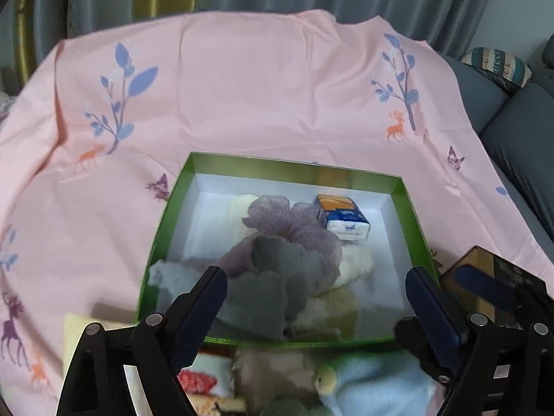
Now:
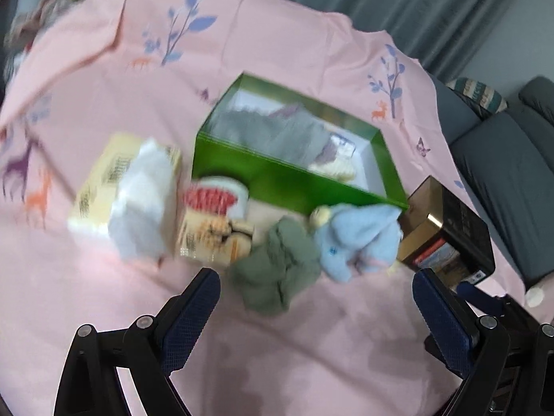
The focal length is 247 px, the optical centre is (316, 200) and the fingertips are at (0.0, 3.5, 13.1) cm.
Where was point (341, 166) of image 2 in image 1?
[351, 269]
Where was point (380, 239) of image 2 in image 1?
out of view
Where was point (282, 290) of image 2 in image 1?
out of view
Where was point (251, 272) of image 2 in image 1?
out of view
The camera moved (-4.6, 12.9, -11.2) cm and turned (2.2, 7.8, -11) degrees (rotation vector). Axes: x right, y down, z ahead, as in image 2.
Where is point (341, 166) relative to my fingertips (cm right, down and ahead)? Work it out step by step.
Same point in image 1: (351, 269)
Lens distortion: small
With the camera's turn undone = (351, 269) rotated by (-2.2, -7.8, 11) degrees = (303, 281)
Shift in y = 281 - 166 = 115 px
Pixels from centre = 281 - 200 = 81 px
Depth = (focal length * move down - pixels from centre * move ahead) / shift = (247 * 12.9 - 81 * (-11.2)) / 115 = (3186.3 - (-907.2)) / 115 = 4093.5 / 115 = 35.6 cm
Right of the camera = (x - centre x) * depth / focal length = (341 - 316) * 35.6 / 247 = 3.6 cm
Down from the camera = (y - centre y) * depth / focal length = (166 - 200) * 35.6 / 247 = -4.9 cm
From the fingertips = (right, down, depth) - fingertips = (3.6, -4.9, 35.6) - (0.0, 3.5, 13.1) = (3.6, -8.4, 22.5) cm
Between the fingers? no
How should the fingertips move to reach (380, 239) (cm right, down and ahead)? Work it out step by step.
Same point in image 1: out of view, so can't triangulate
Depth by eye ≈ 22.9 cm
Right of the camera ≈ 6.0 cm
Down from the camera ≈ 3.8 cm
From the fingertips = (right, down, depth) - fingertips = (6.0, 3.8, 22.9) - (0.0, 3.5, 13.1) = (6.0, 0.3, 9.8) cm
Between the fingers? no
